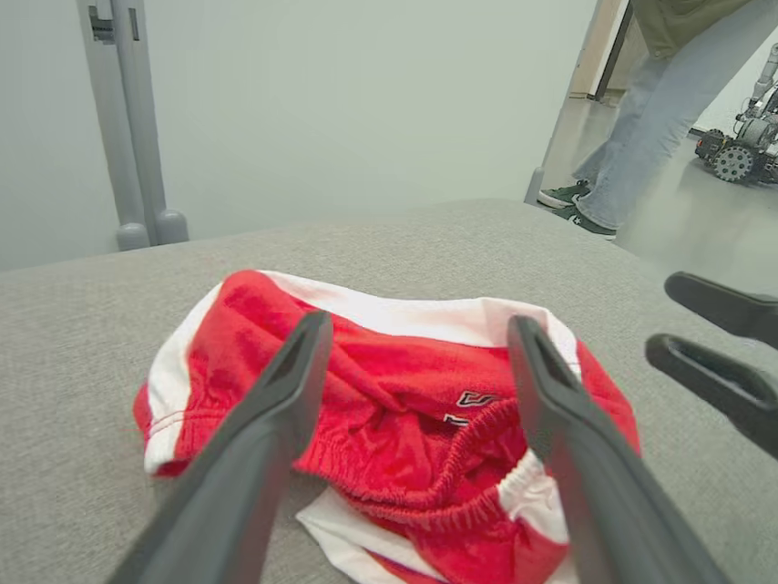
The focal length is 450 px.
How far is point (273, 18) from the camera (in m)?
0.587
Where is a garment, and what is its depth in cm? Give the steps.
Position in the image: (406, 429)
Opposite edges: (320, 548), (486, 297)
Size in the image = sqrt((486 - 320)^2 + (548 - 297)^2) = 301 px
Real size: about 13.3 cm
Distance from the camera = focal length * real size / size in the image = 450 * 13.3 / 301 = 19.9 cm
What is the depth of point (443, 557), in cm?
16.2
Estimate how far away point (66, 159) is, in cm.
51.3
